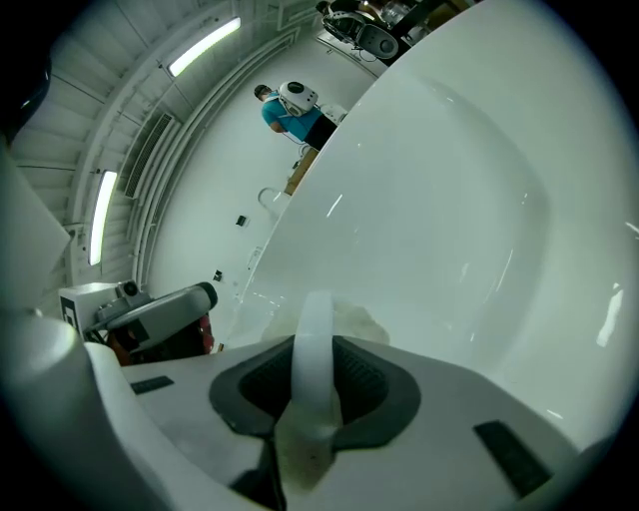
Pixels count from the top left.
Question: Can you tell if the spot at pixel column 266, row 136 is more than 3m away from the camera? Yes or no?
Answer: no

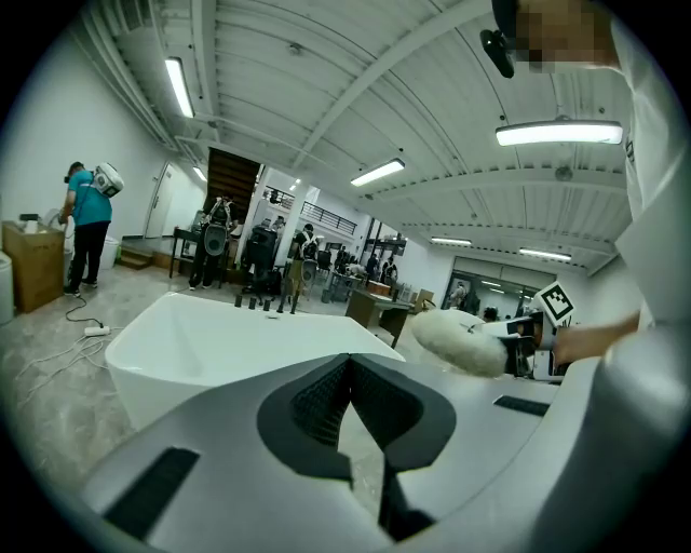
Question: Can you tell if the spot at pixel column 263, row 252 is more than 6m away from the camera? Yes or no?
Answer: no

